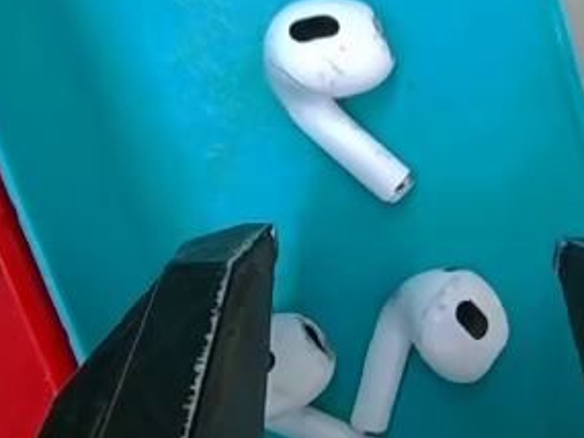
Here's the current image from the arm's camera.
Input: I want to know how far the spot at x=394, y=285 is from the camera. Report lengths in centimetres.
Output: Depth: 12.9cm.
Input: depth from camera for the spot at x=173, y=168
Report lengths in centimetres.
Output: Approximately 13.2cm.
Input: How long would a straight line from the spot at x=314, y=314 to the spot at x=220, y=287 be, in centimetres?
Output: About 5.5cm, straight-line.
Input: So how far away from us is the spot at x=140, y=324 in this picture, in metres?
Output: I'd estimate 0.075m.
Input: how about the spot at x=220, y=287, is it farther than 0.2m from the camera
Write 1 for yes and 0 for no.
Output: 0
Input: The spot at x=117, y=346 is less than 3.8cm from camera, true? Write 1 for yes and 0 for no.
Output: 0
